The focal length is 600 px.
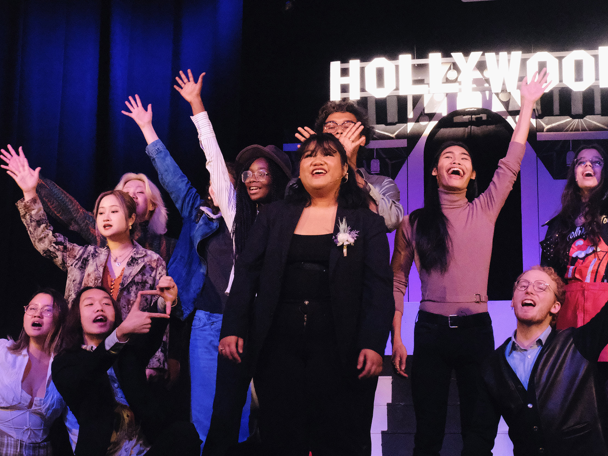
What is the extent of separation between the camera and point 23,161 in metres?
3.52

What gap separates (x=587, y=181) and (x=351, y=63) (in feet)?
7.26

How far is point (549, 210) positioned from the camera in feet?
15.1

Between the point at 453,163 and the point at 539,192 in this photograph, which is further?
the point at 539,192

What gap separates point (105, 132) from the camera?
13.5 feet

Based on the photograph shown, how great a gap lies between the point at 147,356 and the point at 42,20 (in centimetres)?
274

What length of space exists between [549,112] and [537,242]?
3.41 ft

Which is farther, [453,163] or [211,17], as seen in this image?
[211,17]

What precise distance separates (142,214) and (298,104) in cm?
166

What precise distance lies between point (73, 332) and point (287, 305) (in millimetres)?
1097

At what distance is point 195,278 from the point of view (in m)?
3.28

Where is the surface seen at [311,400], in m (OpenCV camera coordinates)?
(0.02, 0.60, 2.12)

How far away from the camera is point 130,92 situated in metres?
4.24

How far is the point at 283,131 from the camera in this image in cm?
466

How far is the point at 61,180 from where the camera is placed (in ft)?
13.1

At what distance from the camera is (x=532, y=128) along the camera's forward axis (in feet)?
15.4

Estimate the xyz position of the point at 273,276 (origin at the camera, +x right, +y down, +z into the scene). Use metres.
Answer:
(-0.11, 0.18, 2.19)

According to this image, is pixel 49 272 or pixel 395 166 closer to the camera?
pixel 49 272

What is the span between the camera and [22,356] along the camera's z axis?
2871mm

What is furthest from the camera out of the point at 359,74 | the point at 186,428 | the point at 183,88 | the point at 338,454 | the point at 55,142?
the point at 359,74

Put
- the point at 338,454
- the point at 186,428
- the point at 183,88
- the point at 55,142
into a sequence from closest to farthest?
1. the point at 338,454
2. the point at 186,428
3. the point at 183,88
4. the point at 55,142

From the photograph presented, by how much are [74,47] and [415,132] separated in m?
2.63

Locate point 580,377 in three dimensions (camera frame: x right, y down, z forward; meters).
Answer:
(1.11, 0.60, 2.41)
